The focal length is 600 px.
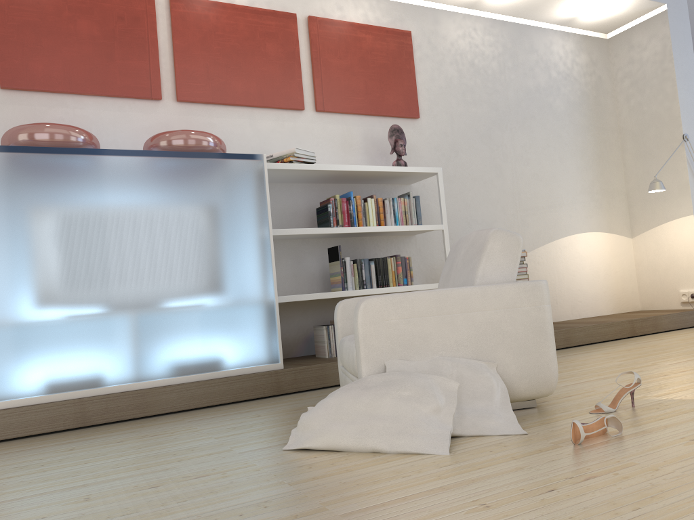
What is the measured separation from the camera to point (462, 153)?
5.55 m

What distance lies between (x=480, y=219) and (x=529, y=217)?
2.01 feet

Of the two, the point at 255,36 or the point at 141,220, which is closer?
the point at 141,220

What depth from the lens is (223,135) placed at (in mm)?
4512

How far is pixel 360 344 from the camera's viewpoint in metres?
2.54

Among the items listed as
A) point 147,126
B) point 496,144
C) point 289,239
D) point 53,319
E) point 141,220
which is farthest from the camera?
point 496,144

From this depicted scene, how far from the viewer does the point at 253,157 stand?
3.88 meters

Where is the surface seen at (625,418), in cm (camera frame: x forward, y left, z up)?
(239, -111, -63)

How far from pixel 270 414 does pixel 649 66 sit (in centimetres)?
548

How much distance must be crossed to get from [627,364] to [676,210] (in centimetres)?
298

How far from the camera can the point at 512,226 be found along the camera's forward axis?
5.75m

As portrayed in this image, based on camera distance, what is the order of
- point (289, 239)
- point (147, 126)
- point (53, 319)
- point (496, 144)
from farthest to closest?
point (496, 144) > point (289, 239) > point (147, 126) > point (53, 319)

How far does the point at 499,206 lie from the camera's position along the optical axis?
5699 mm

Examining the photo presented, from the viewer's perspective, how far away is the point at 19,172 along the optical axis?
10.7ft

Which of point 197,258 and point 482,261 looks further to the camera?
point 197,258

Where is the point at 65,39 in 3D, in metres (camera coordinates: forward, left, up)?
(4.03, 1.89, 1.48)

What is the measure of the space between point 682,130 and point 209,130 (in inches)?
182

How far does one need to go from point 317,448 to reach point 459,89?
4210mm

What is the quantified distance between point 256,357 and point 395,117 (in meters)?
2.58

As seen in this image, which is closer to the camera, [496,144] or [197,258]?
[197,258]

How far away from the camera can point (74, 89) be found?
158 inches

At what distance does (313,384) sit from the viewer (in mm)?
3884

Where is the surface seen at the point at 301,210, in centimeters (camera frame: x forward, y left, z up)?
(475, 36, 39)
